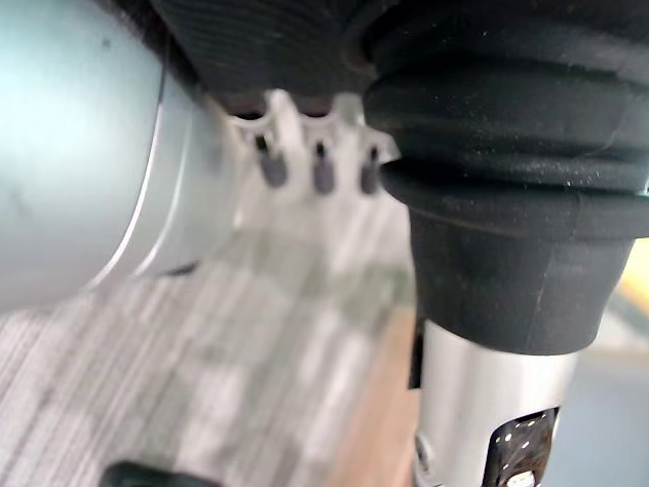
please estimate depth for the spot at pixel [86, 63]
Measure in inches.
Looks like 2.9 in.

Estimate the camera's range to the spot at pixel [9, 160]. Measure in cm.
That's 6.9 cm.

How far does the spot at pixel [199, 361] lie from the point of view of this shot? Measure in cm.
Around 49.5 cm.

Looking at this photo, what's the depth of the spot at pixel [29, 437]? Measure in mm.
Around 414 mm.

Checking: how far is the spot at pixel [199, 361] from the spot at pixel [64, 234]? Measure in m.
Approximately 0.469 m.

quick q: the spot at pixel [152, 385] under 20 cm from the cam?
no

